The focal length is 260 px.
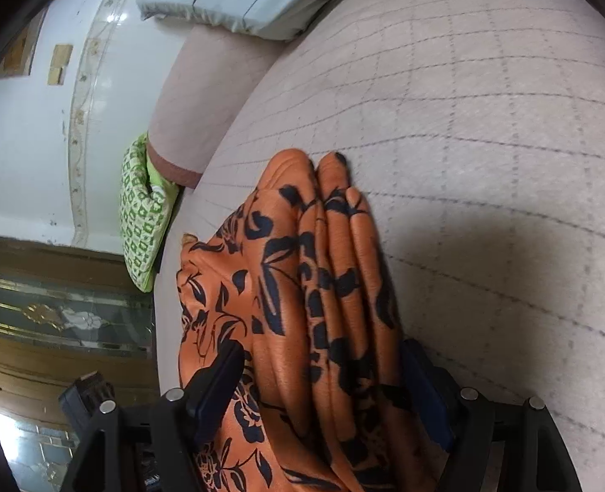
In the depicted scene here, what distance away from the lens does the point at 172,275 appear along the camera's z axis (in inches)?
24.28

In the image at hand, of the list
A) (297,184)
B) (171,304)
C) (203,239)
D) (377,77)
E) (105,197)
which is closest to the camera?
(297,184)

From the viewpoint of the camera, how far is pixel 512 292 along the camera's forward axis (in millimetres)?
73

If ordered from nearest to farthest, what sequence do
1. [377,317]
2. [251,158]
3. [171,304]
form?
[377,317] → [251,158] → [171,304]

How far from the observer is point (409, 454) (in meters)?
0.074

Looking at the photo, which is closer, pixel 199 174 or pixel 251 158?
pixel 251 158

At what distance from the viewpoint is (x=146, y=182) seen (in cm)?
69.5

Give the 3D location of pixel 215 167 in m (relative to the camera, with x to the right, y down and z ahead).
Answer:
(-0.172, -0.158, 0.476)

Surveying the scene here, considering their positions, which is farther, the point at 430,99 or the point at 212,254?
the point at 212,254

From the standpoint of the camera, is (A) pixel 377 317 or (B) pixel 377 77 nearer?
(A) pixel 377 317

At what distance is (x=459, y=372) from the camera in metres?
0.082

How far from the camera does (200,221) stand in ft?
1.563

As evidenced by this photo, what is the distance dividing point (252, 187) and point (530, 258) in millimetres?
287

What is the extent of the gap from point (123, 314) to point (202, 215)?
3.561ft

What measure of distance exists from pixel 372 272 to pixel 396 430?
0.075m

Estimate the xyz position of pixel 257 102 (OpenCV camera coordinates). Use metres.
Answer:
(-0.076, -0.241, 0.377)

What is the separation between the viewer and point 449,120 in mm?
108

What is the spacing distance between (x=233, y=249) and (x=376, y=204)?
10.7 centimetres

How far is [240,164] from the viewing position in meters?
0.356

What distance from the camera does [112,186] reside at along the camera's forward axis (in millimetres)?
942

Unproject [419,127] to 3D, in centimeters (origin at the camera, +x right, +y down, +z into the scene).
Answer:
(6.5, -6.9, 12.4)

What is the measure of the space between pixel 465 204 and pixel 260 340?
0.111 m

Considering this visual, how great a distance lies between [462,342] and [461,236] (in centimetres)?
4.6
